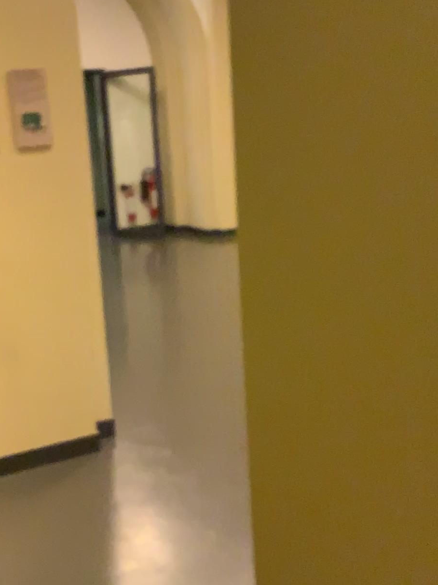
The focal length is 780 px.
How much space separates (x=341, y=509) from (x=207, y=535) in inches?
90.3

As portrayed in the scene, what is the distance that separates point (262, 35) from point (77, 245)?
9.52 feet

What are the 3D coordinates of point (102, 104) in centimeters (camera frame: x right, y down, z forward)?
(-52, -84, 348)

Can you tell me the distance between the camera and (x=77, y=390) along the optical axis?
3.51 metres

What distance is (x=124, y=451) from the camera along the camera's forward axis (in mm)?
3566

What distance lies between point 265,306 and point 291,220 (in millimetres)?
88

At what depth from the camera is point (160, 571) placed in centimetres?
258

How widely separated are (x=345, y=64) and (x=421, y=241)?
0.44 ft

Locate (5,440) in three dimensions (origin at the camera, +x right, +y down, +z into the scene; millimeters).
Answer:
(-937, 651, 3379)

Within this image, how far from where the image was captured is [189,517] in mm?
2934

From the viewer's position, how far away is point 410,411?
1.75 ft

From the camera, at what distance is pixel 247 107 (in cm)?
66

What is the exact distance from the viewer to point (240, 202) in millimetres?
684

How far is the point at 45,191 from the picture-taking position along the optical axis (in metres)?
3.27

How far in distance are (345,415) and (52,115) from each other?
283cm

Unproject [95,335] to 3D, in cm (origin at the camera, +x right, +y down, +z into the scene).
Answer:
(-56, 20, 355)

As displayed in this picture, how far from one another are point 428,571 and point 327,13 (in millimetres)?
386

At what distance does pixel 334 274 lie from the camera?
1.91 feet
